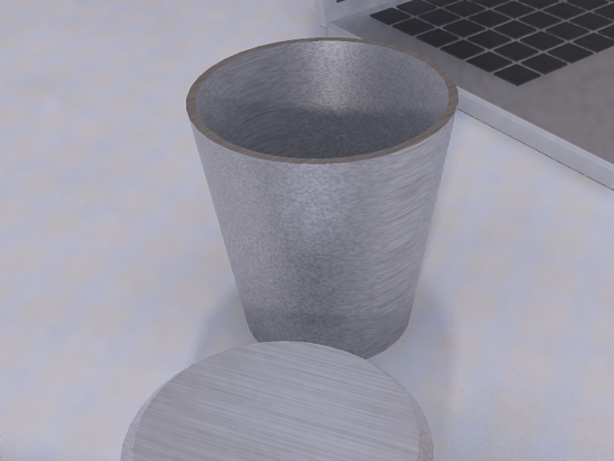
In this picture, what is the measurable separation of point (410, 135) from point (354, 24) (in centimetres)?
21.5

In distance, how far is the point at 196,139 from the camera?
0.315 meters

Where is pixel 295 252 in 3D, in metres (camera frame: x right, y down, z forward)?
(-0.003, 0.007, 0.312)

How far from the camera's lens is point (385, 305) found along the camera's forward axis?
0.336 meters

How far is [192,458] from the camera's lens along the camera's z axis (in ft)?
0.882

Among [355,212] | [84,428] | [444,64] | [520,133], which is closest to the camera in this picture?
[355,212]

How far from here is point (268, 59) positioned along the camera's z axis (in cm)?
35.3

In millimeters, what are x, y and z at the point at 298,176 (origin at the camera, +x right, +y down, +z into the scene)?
(-2, -15, 291)

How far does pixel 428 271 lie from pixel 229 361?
0.380ft

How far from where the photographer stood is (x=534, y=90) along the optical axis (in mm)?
482

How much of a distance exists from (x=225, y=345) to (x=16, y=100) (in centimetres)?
22.7

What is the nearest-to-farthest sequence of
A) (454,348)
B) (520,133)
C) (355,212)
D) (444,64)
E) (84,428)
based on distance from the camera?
(355,212) → (84,428) → (454,348) → (520,133) → (444,64)

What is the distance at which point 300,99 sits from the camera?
0.364m

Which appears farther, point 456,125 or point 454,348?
point 456,125

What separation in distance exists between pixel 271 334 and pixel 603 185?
0.173m

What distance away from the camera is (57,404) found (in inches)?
13.27

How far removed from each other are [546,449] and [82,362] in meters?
0.158

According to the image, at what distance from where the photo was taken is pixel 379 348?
35.0 centimetres

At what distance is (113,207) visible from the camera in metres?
0.434

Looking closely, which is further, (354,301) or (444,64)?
(444,64)

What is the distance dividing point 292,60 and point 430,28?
205 mm

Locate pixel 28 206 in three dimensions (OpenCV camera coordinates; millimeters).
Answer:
(-120, -11, 437)
